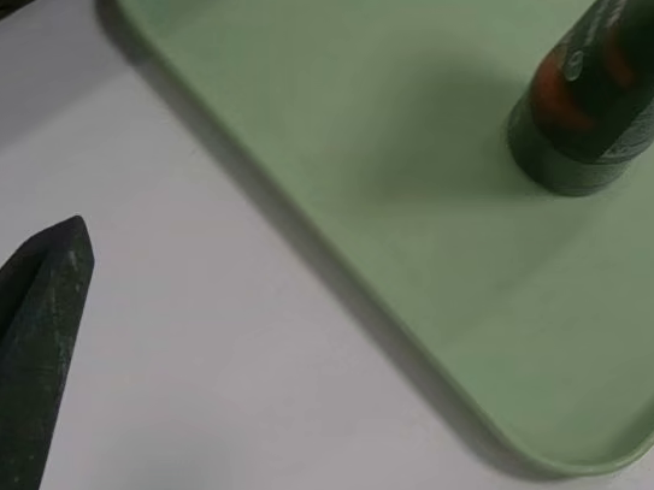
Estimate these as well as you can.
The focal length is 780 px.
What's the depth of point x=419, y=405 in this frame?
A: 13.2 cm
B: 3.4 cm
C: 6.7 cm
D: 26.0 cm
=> D
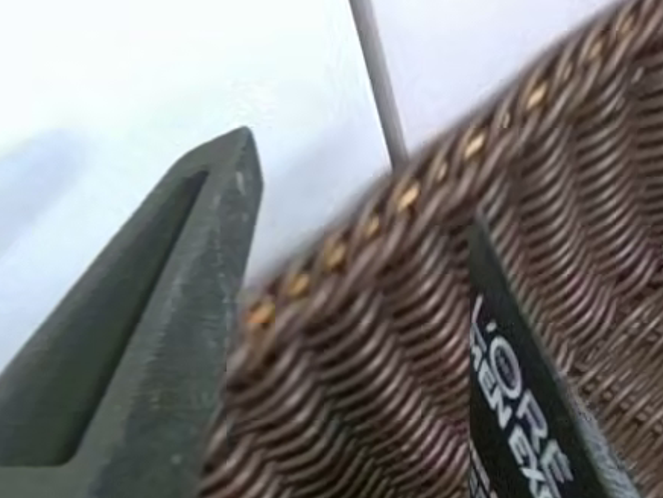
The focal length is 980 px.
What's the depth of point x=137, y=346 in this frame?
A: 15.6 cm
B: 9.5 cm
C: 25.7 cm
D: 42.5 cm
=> B
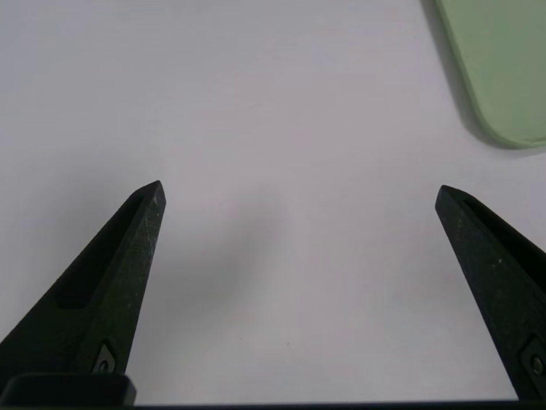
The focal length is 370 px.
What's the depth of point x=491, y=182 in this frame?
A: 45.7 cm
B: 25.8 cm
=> B
